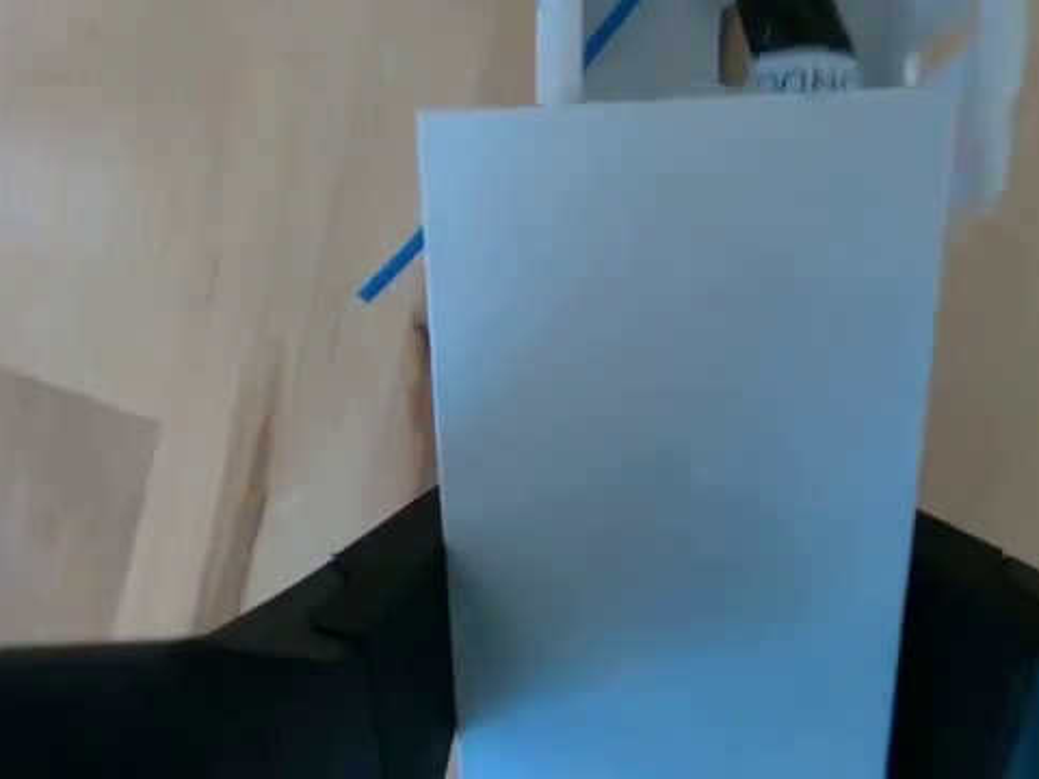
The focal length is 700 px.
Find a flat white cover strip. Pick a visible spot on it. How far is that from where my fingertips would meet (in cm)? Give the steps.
Where the fingertips would meet: at (647, 507), depth ≈ 10.9 cm
Flat white cover strip: at (687, 412), depth ≈ 7.1 cm
Forward = object depth - fingertip depth = 7.1 - 10.9 = -3.8 cm
Right of the fingertips ≈ 0.0 cm
Down from the fingertips ≈ -1.6 cm
Total distance = sqrt(forward^2 + right^2 + down^2) = sqrt((-3.8)^2 + 0.0^2 + (-1.6)^2) = 4.1 cm
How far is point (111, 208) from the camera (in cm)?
12.9
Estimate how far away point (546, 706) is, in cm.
8.0
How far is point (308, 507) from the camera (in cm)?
12.7
